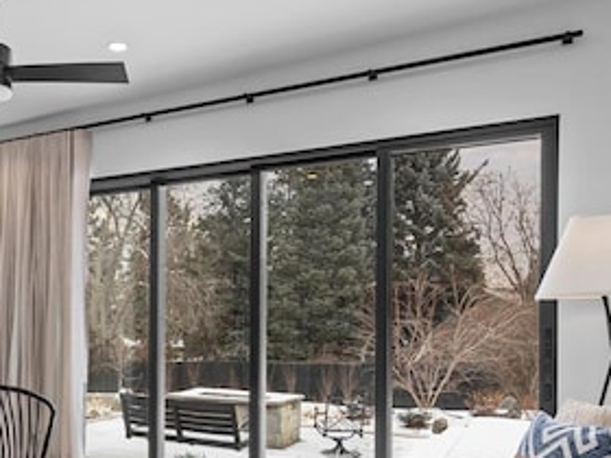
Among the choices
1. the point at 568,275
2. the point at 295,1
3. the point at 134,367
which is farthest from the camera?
the point at 134,367

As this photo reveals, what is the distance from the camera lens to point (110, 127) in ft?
15.5

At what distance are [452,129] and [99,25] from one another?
6.48ft

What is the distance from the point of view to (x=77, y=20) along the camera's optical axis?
3.43 metres

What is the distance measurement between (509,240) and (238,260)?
1613mm

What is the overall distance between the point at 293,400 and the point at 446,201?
1.49m

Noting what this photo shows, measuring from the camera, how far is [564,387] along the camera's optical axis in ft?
11.3

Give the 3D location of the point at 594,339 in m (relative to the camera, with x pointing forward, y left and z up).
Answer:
(3.44, -1.37, -0.56)

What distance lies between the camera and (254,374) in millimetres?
4136

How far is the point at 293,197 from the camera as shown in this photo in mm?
4231

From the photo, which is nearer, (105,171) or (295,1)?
(295,1)

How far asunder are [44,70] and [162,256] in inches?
78.7

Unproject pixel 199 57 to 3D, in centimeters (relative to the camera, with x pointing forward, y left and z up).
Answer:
(402, 66, 101)

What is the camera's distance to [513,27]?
3.76m

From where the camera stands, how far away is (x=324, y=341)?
403 centimetres

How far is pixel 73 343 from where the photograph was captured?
14.6ft

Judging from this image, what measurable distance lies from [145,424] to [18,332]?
1.20 metres

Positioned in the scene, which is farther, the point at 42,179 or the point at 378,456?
the point at 42,179

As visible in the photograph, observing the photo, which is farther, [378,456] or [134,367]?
[134,367]

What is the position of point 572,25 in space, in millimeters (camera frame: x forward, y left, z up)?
(3664, -1259, 967)

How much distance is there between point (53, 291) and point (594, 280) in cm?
347

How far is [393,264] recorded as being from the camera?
153 inches

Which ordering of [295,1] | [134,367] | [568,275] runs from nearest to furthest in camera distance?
[568,275] → [295,1] → [134,367]
